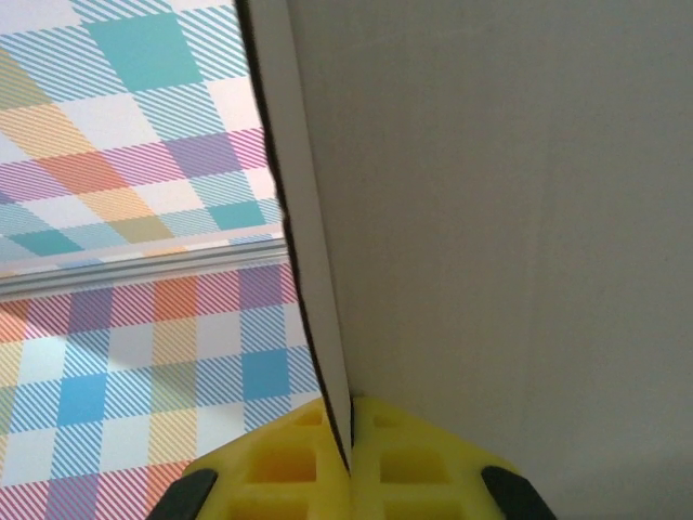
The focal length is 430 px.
<question>What is the true 3D distance from the spot at pixel 379,200 to the spot at pixel 494,478? (in m) Digits only.</question>
<answer>0.056</answer>
<question>The spot at pixel 237,402 — depth? (in m) Digits only.</question>
<answer>0.776</answer>
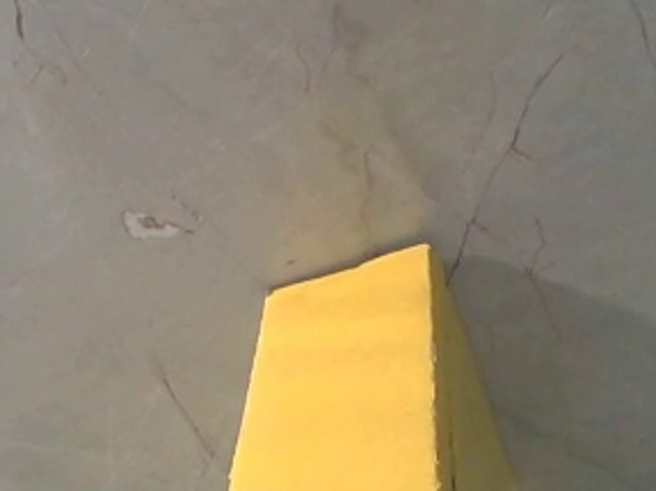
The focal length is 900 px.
<question>What is the true 3D distance from the spot at pixel 465,471 to the spot at pixel 142,190? (in m) Digits only.</question>
<answer>0.066</answer>
<question>The spot at pixel 458,67 — depth? (in m) Digits only.</question>
<answer>0.130</answer>
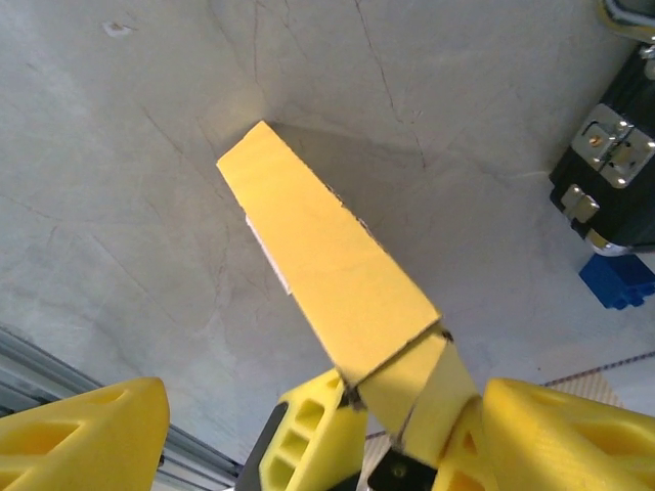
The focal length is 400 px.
<question>What is the true 3D distance from the spot at pixel 514,214 to the spot at pixel 447,47? (in m) Digits only.</question>
<answer>0.141</answer>
<question>The spot at pixel 638,277 — depth? (in m) Digits only.</question>
<answer>0.321</answer>
